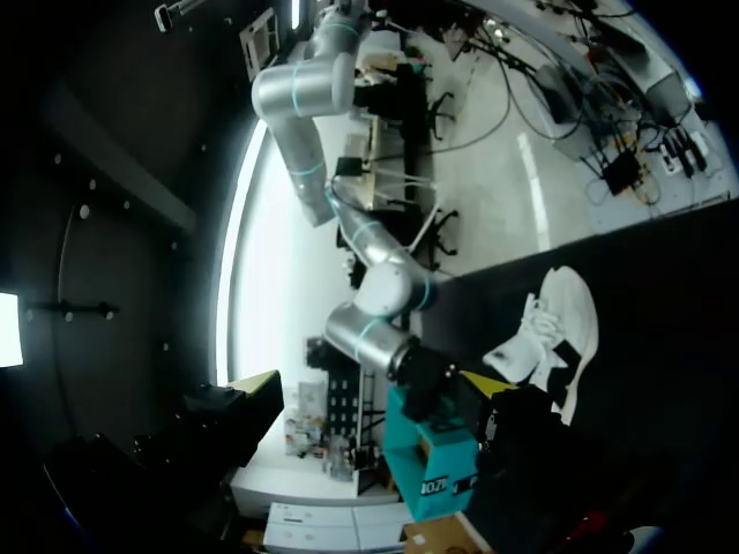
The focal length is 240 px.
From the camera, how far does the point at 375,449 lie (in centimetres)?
247.6

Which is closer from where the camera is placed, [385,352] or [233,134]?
[385,352]

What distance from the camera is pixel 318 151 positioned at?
445 millimetres

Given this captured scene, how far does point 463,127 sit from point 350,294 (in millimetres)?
2434

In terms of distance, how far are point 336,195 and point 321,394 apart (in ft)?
8.771

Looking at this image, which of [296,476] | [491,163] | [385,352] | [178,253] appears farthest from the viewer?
[296,476]

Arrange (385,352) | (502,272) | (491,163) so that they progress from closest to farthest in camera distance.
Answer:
(385,352) → (502,272) → (491,163)

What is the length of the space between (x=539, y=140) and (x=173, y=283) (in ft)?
12.885

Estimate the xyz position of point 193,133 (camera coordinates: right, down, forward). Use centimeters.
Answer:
(-239.7, -203.2, 213.8)

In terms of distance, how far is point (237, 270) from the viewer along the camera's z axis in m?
3.022

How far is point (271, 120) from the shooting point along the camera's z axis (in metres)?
0.346

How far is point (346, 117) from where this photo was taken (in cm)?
349.2

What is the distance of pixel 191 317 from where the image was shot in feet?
8.610

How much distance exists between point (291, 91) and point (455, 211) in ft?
7.066

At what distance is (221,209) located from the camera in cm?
285.9

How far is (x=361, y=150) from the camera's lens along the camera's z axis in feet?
11.165

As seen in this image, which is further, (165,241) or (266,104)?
(165,241)

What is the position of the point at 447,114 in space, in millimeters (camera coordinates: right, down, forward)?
(856, -1919, 2178)

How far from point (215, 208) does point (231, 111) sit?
5.708ft

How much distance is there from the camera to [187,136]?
204.2 centimetres

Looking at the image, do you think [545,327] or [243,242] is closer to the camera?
[545,327]

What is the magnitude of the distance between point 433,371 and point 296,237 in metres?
3.139

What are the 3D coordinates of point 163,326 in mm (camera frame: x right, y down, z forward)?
(-2611, 525, 2196)
